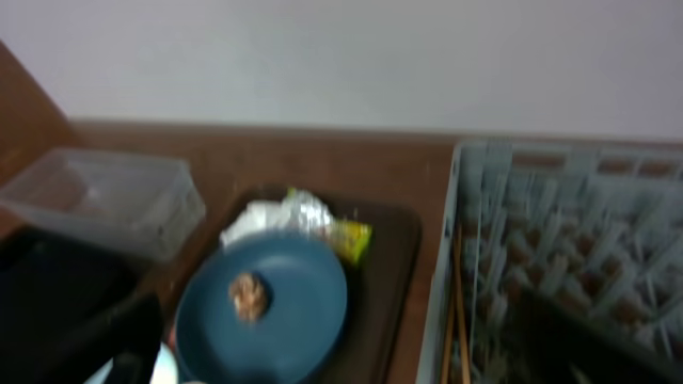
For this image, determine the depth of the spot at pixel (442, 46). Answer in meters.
0.516 m.
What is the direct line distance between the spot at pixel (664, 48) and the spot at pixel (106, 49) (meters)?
0.948 m.
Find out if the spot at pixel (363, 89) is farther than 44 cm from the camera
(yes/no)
Yes.
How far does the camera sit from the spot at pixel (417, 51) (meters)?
0.533 m.
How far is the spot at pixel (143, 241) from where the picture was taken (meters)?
0.481 m.
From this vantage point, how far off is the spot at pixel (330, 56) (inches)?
22.8 in.
